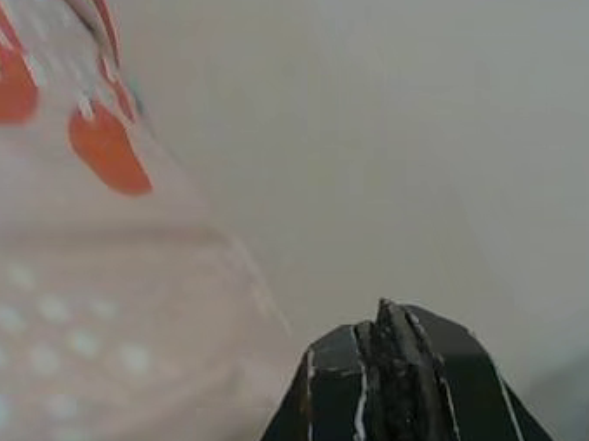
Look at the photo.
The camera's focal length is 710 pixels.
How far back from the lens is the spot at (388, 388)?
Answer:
7.7 centimetres.
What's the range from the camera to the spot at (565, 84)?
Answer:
Around 20.3 centimetres.
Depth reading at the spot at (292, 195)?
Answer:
The depth is 19.4 centimetres.
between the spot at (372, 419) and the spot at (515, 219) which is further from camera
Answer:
The spot at (515, 219) is more distant.
